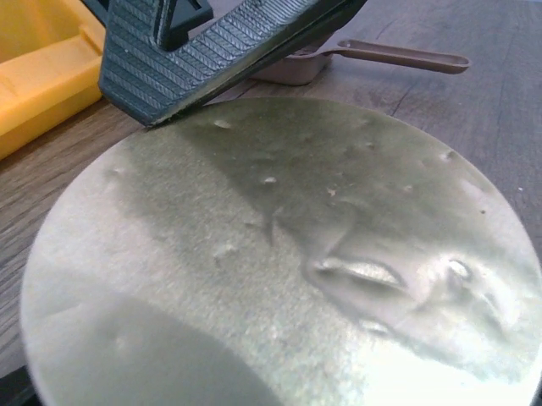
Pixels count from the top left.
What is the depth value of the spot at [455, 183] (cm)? roughly 6.0 centimeters
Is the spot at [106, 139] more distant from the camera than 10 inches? no
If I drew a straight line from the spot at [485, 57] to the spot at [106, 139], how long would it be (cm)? roughly 31.4 centimeters
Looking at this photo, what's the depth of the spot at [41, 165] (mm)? roughly 180 millimeters
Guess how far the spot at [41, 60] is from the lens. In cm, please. roughly 17.7 centimeters
